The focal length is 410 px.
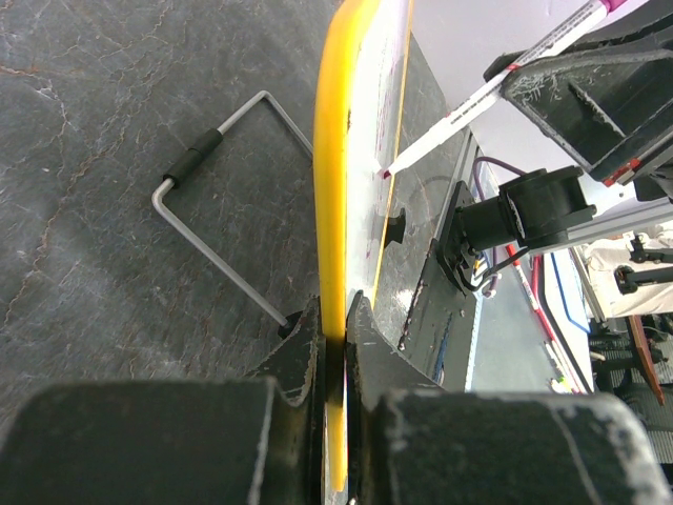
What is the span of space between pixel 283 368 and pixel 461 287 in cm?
44.5

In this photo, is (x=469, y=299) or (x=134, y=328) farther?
(x=469, y=299)

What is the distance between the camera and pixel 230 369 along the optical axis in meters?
0.224

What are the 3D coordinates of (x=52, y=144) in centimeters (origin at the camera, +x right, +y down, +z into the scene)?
(-13.2, -4.9, 18.5)

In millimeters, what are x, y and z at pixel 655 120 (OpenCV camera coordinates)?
(162, -69, 211)

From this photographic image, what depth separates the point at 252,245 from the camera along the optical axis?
26.4 centimetres

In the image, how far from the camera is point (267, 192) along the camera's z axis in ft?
0.948

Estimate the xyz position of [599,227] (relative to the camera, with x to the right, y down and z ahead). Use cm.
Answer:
(44.2, -4.4, 70.4)

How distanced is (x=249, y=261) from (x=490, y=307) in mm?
425

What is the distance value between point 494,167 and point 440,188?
31.7 cm

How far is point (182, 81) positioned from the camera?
0.838ft

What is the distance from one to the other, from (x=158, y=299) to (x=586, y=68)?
0.238 m

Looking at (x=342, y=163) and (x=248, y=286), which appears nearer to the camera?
(x=342, y=163)

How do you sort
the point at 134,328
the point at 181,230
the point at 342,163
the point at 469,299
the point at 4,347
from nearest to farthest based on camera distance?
the point at 342,163
the point at 4,347
the point at 134,328
the point at 181,230
the point at 469,299

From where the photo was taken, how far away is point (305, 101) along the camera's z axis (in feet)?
1.180

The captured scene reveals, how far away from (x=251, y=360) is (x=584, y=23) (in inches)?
9.48

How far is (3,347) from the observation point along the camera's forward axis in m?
0.151

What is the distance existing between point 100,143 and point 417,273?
318 mm

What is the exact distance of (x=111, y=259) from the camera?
0.627 ft

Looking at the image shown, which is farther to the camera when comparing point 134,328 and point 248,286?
point 248,286

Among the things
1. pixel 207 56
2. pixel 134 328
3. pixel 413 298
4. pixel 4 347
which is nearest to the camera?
pixel 4 347

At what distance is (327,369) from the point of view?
0.342 feet

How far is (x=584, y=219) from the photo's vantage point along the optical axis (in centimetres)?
45.5
